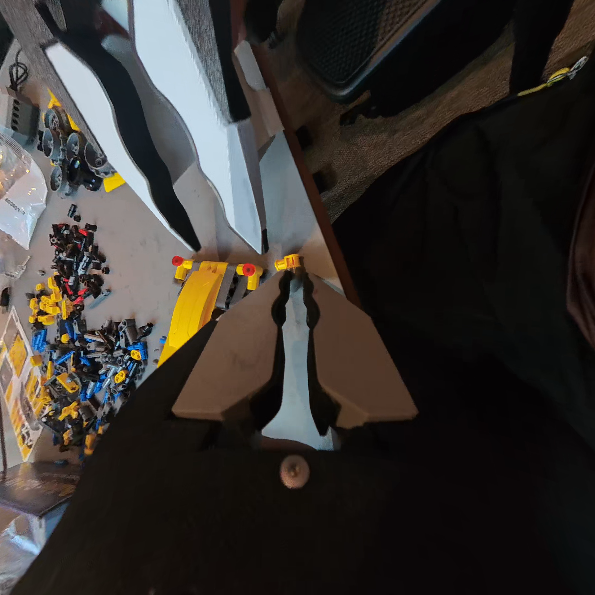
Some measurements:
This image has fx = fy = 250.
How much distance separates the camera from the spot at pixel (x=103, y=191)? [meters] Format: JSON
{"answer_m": 0.264}
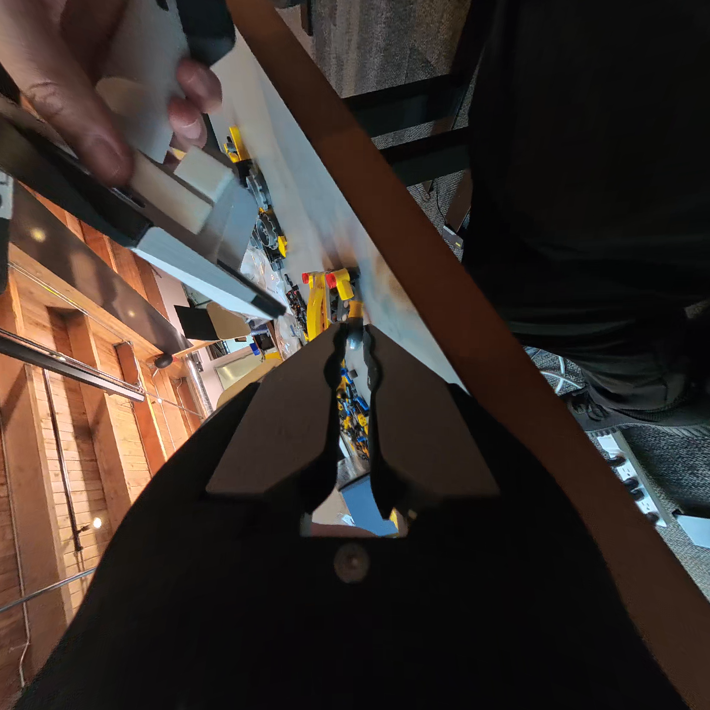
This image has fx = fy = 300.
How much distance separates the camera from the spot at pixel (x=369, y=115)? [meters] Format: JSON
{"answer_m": 0.725}
